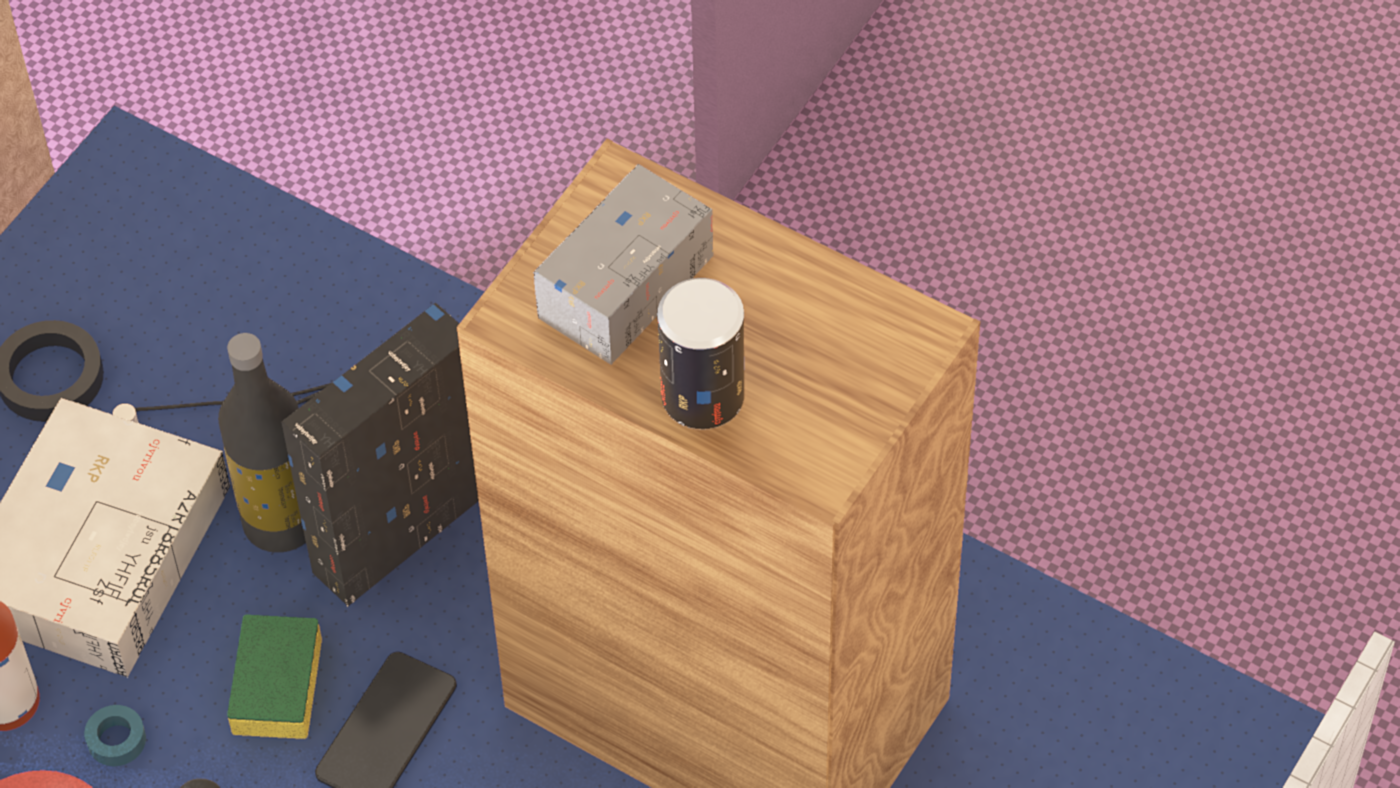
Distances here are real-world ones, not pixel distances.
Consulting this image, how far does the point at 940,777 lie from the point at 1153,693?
222 millimetres

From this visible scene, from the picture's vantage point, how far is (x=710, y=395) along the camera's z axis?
286.0 cm

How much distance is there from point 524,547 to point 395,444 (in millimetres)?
267

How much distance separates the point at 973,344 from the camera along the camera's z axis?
2.971 meters

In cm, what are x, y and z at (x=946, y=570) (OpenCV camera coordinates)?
(21.7, 15.5, 324.0)

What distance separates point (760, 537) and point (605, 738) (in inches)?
20.97

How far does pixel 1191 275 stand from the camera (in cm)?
478.2

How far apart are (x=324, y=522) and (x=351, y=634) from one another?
0.484 ft

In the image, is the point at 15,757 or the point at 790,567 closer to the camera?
the point at 790,567

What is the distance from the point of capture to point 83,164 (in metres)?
3.847

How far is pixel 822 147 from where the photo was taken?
490.6 centimetres

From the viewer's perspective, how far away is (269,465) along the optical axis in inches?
135.91

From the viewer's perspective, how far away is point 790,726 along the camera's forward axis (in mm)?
3168

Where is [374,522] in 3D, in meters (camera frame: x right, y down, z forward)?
(-0.307, 0.121, 3.479)

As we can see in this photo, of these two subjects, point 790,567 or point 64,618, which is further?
point 64,618

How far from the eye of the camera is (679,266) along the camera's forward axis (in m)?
2.950
